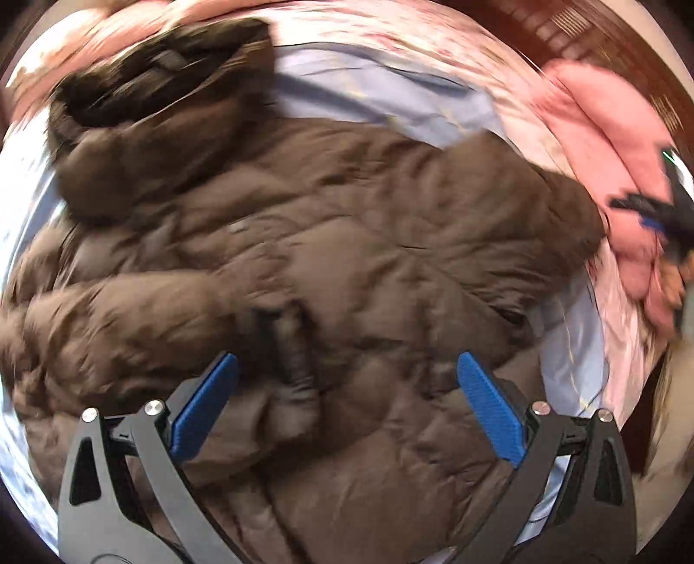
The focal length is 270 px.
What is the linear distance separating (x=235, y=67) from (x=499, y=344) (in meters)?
0.39

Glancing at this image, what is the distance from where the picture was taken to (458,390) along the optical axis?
0.19 metres

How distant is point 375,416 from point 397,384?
3.0cm

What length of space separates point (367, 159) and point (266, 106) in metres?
0.14

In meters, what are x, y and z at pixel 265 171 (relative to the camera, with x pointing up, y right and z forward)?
(0.101, -0.079, 0.235)

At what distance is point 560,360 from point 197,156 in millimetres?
508

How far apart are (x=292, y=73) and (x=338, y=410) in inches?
17.35

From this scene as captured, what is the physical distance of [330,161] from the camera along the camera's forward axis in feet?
0.80

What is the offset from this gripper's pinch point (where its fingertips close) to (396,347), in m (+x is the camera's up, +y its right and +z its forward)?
(-0.021, 0.038, 0.067)

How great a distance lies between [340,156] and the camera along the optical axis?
0.25 meters

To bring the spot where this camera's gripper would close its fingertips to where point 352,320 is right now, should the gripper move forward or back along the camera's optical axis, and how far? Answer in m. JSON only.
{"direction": "forward", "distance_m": 0.070}

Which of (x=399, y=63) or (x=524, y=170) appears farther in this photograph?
(x=399, y=63)

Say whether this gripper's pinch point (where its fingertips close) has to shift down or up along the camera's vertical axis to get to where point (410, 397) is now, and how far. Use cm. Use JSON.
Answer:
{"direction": "down", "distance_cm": 6.0}

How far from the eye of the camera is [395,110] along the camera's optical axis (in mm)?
327

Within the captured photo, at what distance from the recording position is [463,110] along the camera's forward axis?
0.37m

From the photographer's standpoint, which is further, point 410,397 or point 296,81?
point 296,81

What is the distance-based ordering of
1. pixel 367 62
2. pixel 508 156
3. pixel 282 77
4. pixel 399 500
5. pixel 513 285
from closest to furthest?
1. pixel 399 500
2. pixel 513 285
3. pixel 508 156
4. pixel 282 77
5. pixel 367 62

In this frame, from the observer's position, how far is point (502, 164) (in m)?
0.25

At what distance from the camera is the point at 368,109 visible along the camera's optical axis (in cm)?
31.2

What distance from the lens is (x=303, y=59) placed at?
1.144ft

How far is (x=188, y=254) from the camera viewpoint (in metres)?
0.20

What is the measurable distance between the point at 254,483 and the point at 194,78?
0.42 meters

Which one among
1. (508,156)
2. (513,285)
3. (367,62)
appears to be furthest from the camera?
(367,62)

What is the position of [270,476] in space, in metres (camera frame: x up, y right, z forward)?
(-0.155, -0.059, 0.155)

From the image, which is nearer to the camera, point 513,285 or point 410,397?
point 410,397

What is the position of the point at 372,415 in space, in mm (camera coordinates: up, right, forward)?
(-105, 19, 179)

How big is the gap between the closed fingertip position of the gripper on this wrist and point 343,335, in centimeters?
6.8
